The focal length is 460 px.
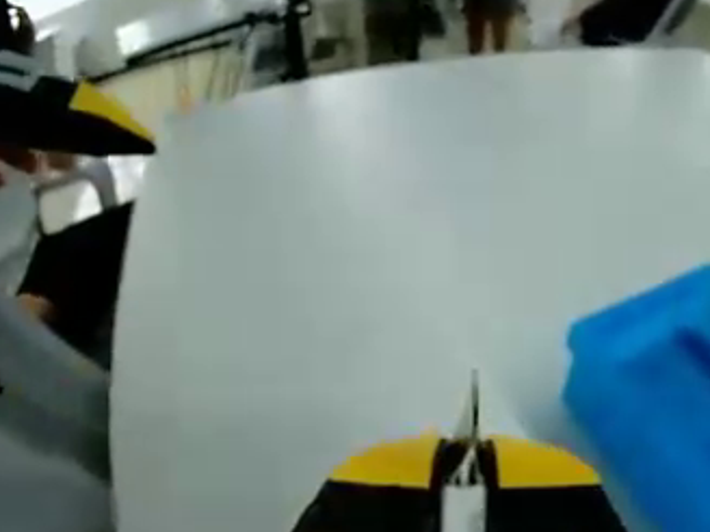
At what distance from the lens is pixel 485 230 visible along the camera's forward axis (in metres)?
0.349

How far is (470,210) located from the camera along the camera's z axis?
370 millimetres

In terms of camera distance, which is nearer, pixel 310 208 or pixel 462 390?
pixel 462 390

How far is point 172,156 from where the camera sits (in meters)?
0.505

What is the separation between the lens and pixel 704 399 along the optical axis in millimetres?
200

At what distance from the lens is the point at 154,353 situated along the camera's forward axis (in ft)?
0.947

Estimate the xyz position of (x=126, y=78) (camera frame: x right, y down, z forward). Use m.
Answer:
(-1.975, -1.426, 3.235)

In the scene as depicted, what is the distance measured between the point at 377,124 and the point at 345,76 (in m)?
0.193

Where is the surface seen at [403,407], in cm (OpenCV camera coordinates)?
(2.4, 7.8, 24.4)

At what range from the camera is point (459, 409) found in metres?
0.237

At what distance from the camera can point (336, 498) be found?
79 mm

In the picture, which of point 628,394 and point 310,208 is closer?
point 628,394

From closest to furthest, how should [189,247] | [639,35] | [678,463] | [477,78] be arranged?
[678,463] → [189,247] → [477,78] → [639,35]

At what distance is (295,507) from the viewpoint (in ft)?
0.676

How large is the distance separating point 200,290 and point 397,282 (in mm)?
146

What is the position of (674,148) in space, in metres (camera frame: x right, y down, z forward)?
(0.365, -0.132, 0.422)

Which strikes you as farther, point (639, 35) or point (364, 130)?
point (639, 35)

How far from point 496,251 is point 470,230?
32 mm

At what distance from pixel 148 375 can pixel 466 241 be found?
0.251 metres

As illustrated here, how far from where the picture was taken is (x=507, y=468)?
3.34 inches

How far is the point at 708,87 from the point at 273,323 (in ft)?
2.617

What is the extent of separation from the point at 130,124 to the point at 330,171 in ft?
0.864

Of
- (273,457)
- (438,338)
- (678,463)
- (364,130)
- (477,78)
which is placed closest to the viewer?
(678,463)
